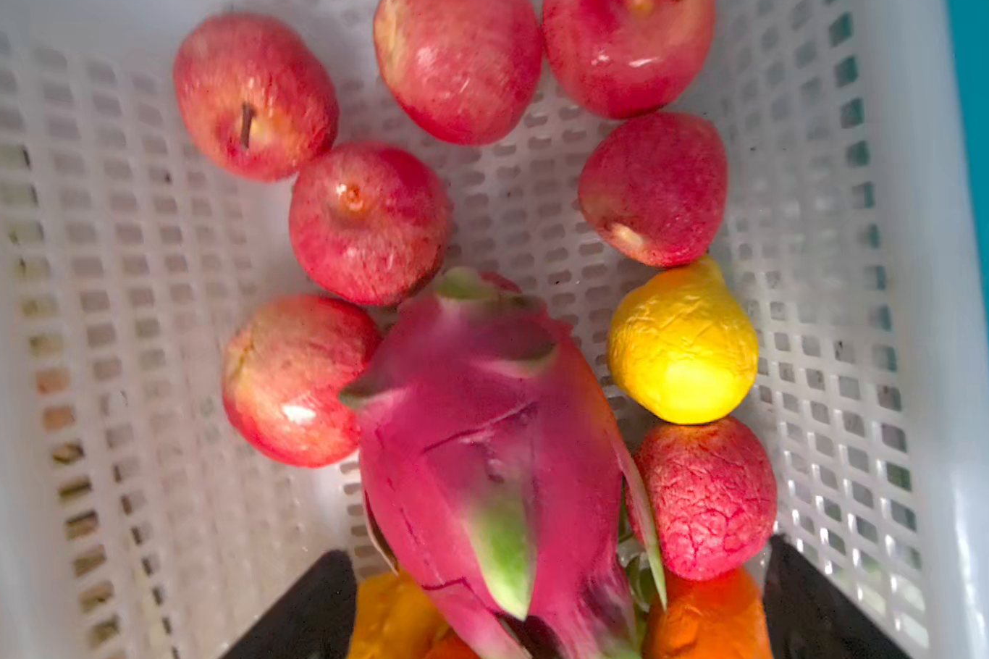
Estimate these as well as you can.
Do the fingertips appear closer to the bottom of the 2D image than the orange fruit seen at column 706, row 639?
No.
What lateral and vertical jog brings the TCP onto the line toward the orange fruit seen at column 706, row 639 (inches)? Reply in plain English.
The end effector points straight at the orange fruit seen at column 706, row 639 after shifting 2 in to the right and 4 in down.
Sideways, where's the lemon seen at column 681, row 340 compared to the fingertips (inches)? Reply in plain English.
The left-right offset of the lemon seen at column 681, row 340 with respect to the end effector is 2 in to the right.
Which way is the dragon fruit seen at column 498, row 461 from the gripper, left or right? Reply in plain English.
To reach the dragon fruit seen at column 498, row 461, the hand has to go left.
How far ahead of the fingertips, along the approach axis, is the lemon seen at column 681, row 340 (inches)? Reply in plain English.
The lemon seen at column 681, row 340 lies ahead of the gripper tips, along the gripper axis, by 3 in.
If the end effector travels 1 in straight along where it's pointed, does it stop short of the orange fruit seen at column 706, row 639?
Yes.
